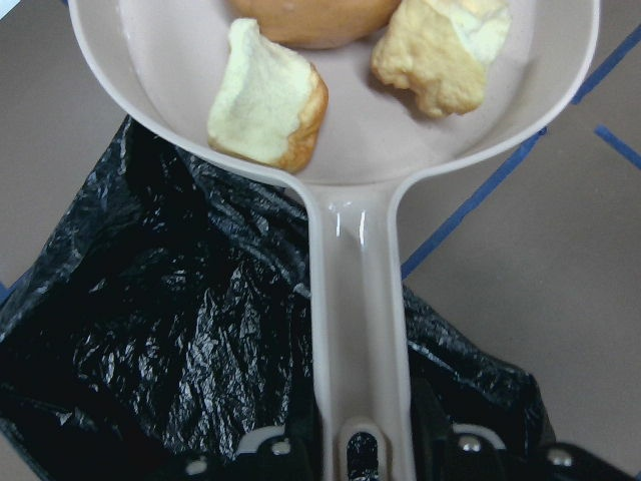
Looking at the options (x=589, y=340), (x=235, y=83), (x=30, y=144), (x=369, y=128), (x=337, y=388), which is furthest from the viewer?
(x=30, y=144)

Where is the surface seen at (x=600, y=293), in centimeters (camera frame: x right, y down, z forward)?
(22.4, 4.1, 37.4)

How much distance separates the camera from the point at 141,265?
34.0cm

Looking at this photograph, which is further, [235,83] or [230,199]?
[230,199]

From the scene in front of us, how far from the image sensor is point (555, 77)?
0.200 metres

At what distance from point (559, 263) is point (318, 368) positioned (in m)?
0.312

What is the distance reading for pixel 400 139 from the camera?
223 mm

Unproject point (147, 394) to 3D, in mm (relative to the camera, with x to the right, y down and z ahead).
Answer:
(-140, 122, 372)

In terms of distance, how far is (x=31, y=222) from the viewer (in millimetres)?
431

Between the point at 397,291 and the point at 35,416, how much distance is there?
30.7cm

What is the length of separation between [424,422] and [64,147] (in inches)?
17.21

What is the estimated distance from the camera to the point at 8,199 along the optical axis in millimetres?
437

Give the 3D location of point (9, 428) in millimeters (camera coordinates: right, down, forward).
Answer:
(-208, 123, 306)

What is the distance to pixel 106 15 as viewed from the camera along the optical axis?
19.6 centimetres

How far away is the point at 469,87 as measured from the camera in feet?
0.678

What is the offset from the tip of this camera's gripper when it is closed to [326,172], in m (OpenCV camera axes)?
(-0.011, -0.090, 0.059)

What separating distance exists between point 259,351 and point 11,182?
0.292 m

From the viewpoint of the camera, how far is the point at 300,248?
0.252 metres

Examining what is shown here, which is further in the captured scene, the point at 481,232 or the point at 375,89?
the point at 481,232

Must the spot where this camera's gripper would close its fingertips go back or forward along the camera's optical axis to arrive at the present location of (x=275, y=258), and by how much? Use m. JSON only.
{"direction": "forward", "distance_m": 0.094}

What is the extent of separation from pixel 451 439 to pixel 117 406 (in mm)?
326

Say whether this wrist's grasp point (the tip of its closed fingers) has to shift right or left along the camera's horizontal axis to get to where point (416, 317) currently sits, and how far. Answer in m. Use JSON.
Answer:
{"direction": "right", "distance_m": 0.040}

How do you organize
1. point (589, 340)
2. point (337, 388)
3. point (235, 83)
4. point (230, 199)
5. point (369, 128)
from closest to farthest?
1. point (337, 388)
2. point (235, 83)
3. point (369, 128)
4. point (230, 199)
5. point (589, 340)

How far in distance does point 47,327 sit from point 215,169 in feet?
0.590

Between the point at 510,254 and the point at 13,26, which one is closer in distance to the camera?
the point at 510,254

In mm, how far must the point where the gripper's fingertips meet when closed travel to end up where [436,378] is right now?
115

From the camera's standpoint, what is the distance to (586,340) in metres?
0.369
